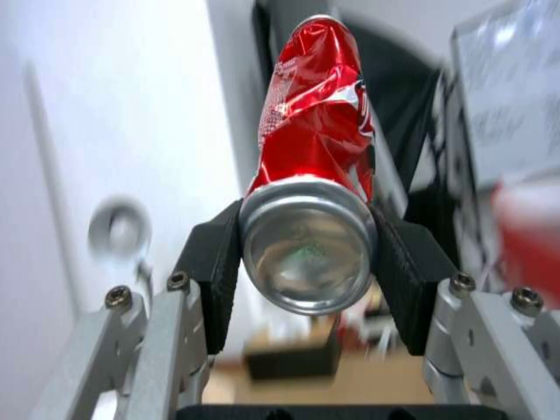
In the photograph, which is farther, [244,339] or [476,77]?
[476,77]

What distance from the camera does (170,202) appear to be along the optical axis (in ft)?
3.007

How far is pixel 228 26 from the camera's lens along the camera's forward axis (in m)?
0.854

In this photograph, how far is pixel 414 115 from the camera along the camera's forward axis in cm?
113.6

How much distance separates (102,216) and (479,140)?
2292 mm

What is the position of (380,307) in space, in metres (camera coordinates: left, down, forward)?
(-0.428, 0.321, 1.209)

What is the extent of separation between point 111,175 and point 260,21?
668 mm

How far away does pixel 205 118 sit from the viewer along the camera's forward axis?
2.708 feet

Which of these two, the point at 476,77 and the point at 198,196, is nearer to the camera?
the point at 198,196

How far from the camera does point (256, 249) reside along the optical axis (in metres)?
0.118

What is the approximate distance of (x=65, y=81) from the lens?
3.430 feet

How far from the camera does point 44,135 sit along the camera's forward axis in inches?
42.98

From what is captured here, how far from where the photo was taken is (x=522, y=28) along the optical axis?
6.006ft

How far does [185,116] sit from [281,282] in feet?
2.682

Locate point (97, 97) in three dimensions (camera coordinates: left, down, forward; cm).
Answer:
(65.6, -29.9, 99.1)

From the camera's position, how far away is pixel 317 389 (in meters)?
0.644

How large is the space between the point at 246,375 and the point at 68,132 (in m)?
0.969

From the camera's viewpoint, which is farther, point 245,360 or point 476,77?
point 476,77

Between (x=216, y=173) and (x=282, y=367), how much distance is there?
1.457ft

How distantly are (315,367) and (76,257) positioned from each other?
104.8 cm

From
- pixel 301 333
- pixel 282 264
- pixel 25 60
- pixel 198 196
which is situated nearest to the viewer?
pixel 282 264

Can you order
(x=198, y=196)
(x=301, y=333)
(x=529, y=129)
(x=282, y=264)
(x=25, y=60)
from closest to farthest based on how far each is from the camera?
(x=282, y=264) < (x=301, y=333) < (x=198, y=196) < (x=25, y=60) < (x=529, y=129)

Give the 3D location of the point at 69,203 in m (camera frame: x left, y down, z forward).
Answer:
(0.853, -0.015, 1.114)
